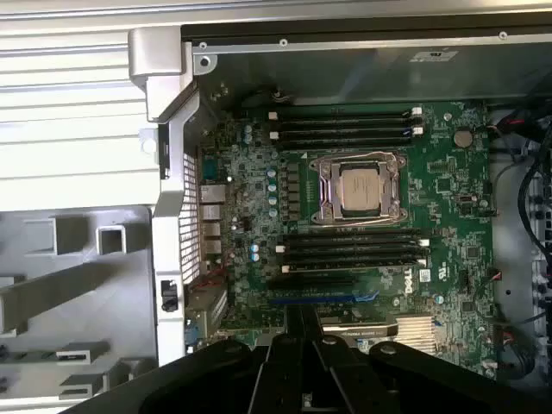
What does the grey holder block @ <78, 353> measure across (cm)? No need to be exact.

2

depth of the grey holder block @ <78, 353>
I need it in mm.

353

